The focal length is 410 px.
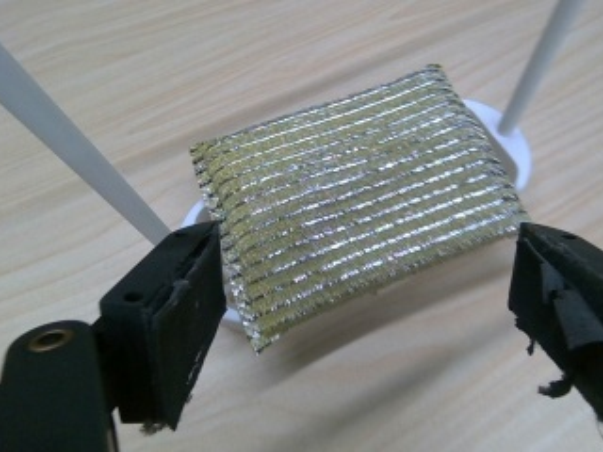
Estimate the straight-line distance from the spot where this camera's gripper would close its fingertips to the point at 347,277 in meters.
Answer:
0.042

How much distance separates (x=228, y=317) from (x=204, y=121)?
0.387ft

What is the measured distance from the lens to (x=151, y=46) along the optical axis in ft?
0.872

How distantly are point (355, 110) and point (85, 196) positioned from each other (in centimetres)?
15.0

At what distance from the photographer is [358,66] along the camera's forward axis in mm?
241

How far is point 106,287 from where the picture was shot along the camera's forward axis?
0.203m

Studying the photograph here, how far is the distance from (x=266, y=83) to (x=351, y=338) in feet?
0.505

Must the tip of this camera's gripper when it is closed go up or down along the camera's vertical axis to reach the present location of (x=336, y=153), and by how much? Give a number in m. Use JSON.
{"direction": "up", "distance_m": 0.037}

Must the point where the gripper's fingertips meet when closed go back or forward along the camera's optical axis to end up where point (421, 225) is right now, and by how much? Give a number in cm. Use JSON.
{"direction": "forward", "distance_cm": 4.5}

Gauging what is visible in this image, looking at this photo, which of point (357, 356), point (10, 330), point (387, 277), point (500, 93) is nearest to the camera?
point (387, 277)

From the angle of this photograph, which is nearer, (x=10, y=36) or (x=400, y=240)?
(x=400, y=240)

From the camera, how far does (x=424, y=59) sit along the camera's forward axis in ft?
0.784

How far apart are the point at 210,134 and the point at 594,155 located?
20.6 cm

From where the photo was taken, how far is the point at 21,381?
5.8 centimetres

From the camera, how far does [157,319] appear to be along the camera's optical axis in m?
0.068

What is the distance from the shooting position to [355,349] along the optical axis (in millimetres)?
178

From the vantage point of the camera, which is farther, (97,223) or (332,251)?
(97,223)

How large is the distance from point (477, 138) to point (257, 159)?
3.65 inches

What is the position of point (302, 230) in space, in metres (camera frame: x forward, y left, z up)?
(0.158, -0.001, -0.002)

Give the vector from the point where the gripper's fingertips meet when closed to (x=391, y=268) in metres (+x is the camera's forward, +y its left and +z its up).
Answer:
(0.041, -0.016, -0.009)

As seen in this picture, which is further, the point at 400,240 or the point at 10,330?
the point at 10,330

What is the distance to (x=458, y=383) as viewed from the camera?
16.8 cm

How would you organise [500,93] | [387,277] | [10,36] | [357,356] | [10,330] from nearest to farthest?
[387,277]
[357,356]
[10,330]
[500,93]
[10,36]

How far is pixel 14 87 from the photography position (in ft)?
0.283

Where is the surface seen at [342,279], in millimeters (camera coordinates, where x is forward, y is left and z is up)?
(152, -15, -20)

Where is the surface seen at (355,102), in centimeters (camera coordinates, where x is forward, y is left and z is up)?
(17.7, -2.4, 5.4)
